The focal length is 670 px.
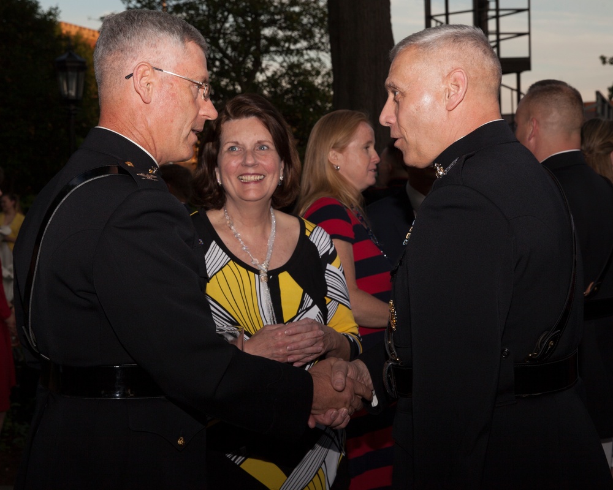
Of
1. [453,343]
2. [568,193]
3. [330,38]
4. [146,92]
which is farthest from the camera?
[330,38]

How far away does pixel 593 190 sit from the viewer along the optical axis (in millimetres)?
4273

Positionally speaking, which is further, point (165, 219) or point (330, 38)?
point (330, 38)

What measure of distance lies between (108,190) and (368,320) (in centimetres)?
232

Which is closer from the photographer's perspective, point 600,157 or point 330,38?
point 600,157

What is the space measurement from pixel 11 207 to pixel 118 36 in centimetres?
841

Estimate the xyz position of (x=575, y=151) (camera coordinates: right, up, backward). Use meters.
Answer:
(1.80, 0.63, -4.53)

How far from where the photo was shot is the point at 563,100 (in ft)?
15.3

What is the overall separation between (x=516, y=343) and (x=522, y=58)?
1598cm

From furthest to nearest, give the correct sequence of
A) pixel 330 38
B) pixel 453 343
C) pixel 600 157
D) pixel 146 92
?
1. pixel 330 38
2. pixel 600 157
3. pixel 146 92
4. pixel 453 343

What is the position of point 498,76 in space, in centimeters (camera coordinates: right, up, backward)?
(65, 57, -230)

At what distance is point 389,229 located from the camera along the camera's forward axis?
4867 mm

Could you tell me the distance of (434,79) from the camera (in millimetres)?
2260

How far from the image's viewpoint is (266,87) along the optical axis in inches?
1047

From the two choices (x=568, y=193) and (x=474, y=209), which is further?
(x=568, y=193)

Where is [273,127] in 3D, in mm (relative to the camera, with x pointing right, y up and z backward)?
(-171, 613, -3523)

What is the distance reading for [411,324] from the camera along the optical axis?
1.99 metres

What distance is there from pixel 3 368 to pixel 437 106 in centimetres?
428

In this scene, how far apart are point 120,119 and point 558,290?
1.49m

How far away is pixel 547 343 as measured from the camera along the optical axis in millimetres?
2043

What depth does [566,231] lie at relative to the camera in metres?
2.08

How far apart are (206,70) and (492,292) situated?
1325 mm

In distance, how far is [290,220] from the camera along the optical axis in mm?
3594
